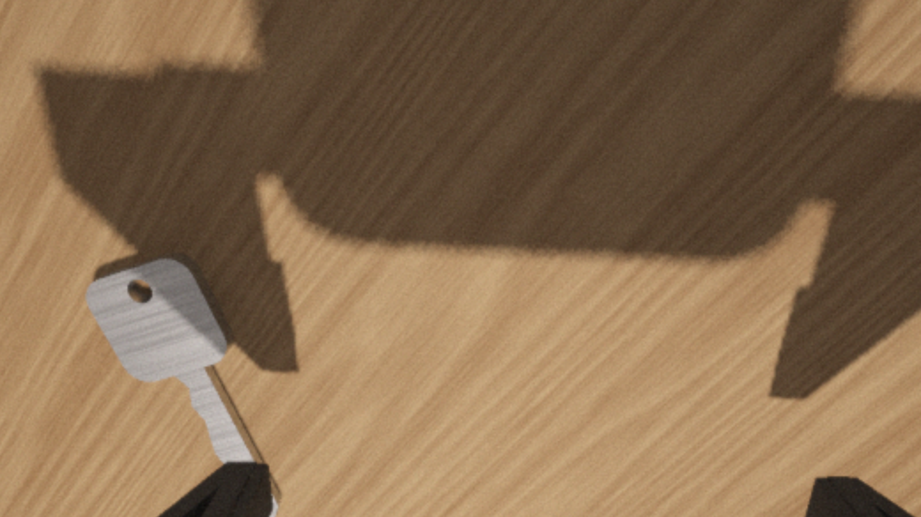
Prompt: What about the key at (x=174, y=340), within 3.4 centimetres of the jaw tips? (Y/N)
Response: N

Prompt: In this image, is the spot at pixel (x=859, y=172) less than 10 centimetres from the tips of the fingers? (Y/N)
Response: Y

Prompt: What's the left-right, up-down, front-back correction to get the jaws on the spot at pixel (x=859, y=354)?
Response: right: 5.3 centimetres, up: 1.3 centimetres, forward: 2.0 centimetres

